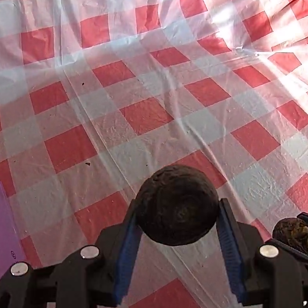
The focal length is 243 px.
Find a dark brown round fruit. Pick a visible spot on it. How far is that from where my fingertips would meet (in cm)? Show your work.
Where the fingertips would meet: pixel (180, 210), depth ≈ 13.1 cm
Dark brown round fruit: pixel (177, 203), depth ≈ 10.3 cm
Forward = object depth − fingertip depth = 10.3 − 13.1 = -2.8 cm
Right of the fingertips ≈ -0.1 cm
Down from the fingertips ≈ -1.1 cm
Straight-line distance = √(forward² + right² + down²) = √((-2.8)² + (-0.1)² + (-1.1)²) = 3.0 cm
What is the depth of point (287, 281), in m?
0.063
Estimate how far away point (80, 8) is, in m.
0.329
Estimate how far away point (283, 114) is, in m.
0.381
